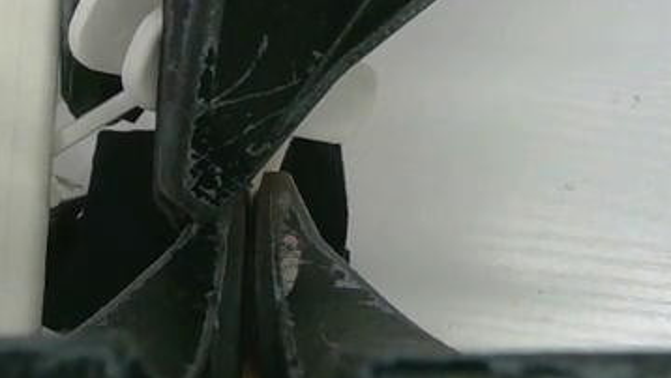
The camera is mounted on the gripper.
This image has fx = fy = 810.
Quick one: depth of the point at 514,328? (Unit: cm) A rough figure will do. Reply in plain English.
Answer:
About 27 cm from the camera.
Estimate depth: the point at 96,195. (Unit: cm) A rough figure will do. Reply in plain English.
Answer:
Depth: 12 cm.
Depth estimate for the point at 60,315, please. (Unit: cm) A rough figure will do. Reply in plain English.
Answer:
The point at 60,315 sits about 11 cm away.
